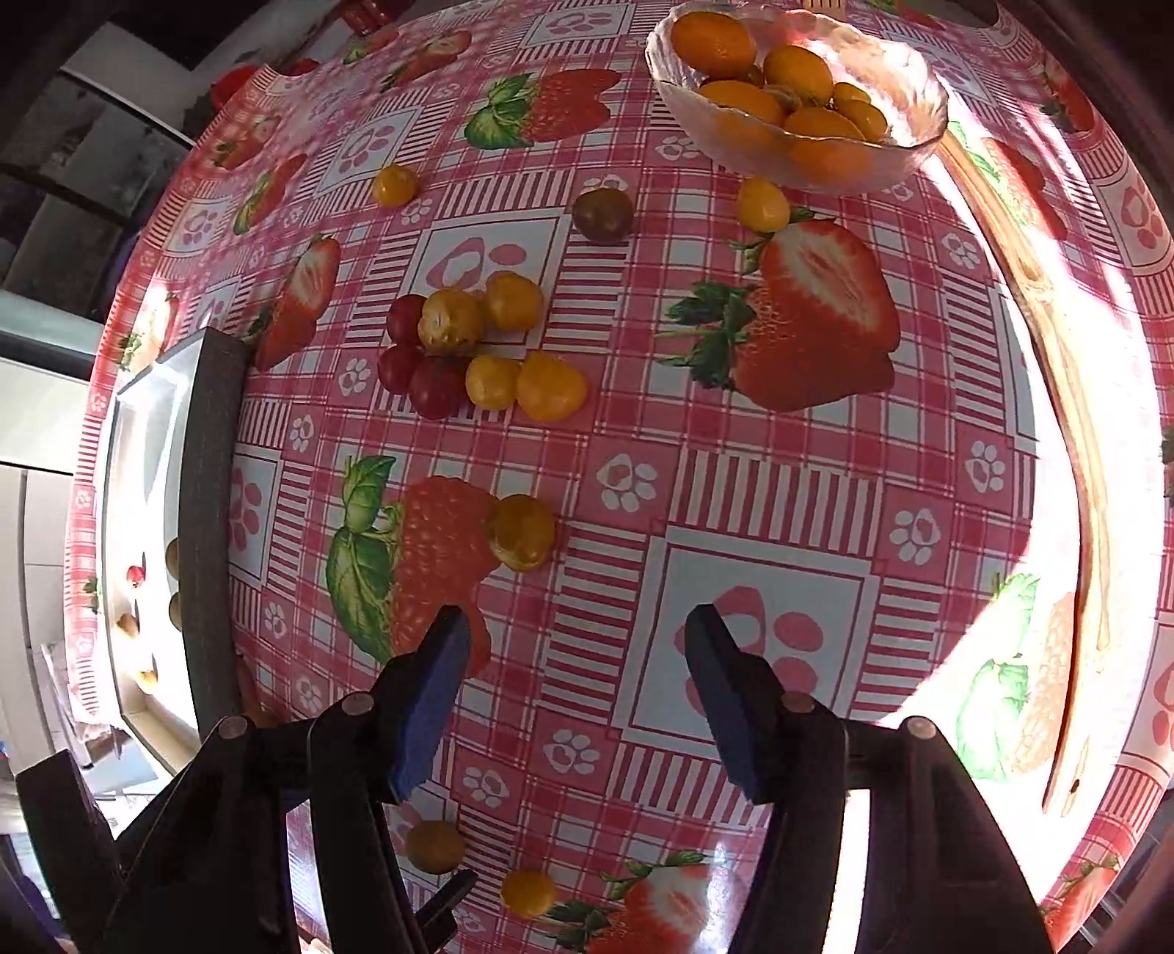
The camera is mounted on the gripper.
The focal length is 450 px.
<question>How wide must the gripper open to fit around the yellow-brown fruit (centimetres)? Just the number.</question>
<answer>2.0</answer>
